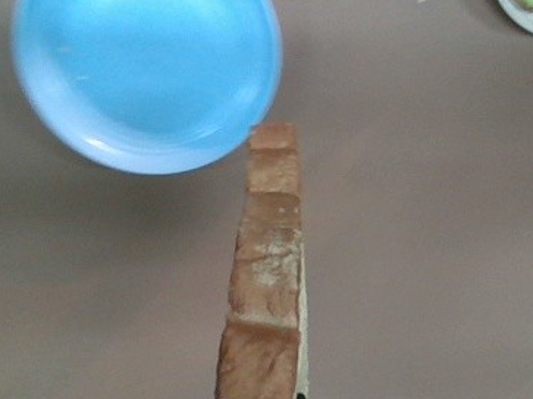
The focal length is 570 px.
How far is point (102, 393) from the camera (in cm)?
60.0
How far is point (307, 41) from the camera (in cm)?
49.4
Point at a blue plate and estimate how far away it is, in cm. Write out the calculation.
Location: (146, 38)
Endpoints: (12, 45), (281, 45)
Span in the image = 281 - 12 = 269 px
True span: about 20.3 cm
Distance from the camera = focal length * true span / span in the image = 570 * 20.3 / 269 = 43.0 cm
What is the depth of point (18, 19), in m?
0.41
